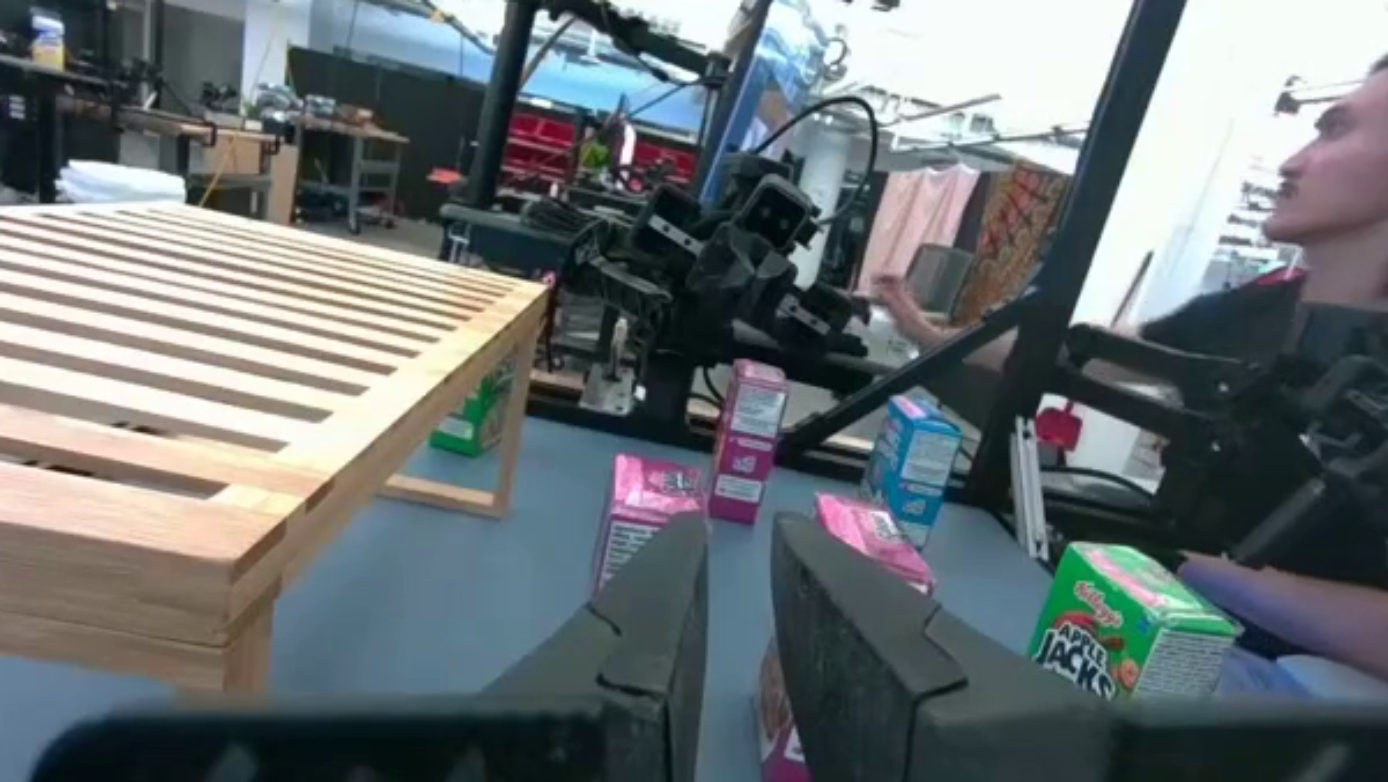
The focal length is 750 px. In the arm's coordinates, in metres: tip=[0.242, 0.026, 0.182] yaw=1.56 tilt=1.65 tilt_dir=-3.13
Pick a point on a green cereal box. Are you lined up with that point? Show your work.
Green cereal box: pixel (1132, 637)
Where the gripper would land, going straight down: (691, 731)
Offset right in the picture ≈ 0.223 m
Offset up in the picture ≈ 0.197 m
Picture right, in the arm's axes = (cos(yaw), sin(yaw)) = (cos(1.56), sin(1.56)) = (0.011, 1.000)
Picture up, in the arm's axes = (-sin(yaw), cos(yaw)) = (-1.000, 0.011)
Move = offset right * picture right + offset up * picture up = 0.223 * (0.011, 1.000) + 0.197 * (-1.000, 0.011) = (-0.195, 0.225) m
Target = tip + move = (0.242, 0.026) + (-0.195, 0.225) = (0.047, 0.251) m
Length of the move = sqrt((-0.195)^2 + 0.225^2) = 0.298 m
Lined up (within 0.02 m)? 0.298 >= 0.02, so no
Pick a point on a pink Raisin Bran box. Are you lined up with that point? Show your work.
Pink Raisin Bran box: pixel (843, 512)
Where the gripper would land, going straight down: (691, 731)
Offset right in the picture ≈ 0.087 m
Offset up in the picture ≈ 0.227 m
Picture right, in the arm's axes = (cos(yaw), sin(yaw)) = (cos(1.56), sin(1.56)) = (0.011, 1.000)
Picture up, in the arm's axes = (-sin(yaw), cos(yaw)) = (-1.000, 0.011)
Move = offset right * picture right + offset up * picture up = 0.087 * (0.011, 1.000) + 0.227 * (-1.000, 0.011) = (-0.226, 0.089) m
Target = tip + move = (0.242, 0.026) + (-0.226, 0.089) = (0.016, 0.115) m
Length of the move = sqrt((-0.226)^2 + 0.089^2) = 0.243 m
Lined up (within 0.02 m)? 0.243 >= 0.02, so no
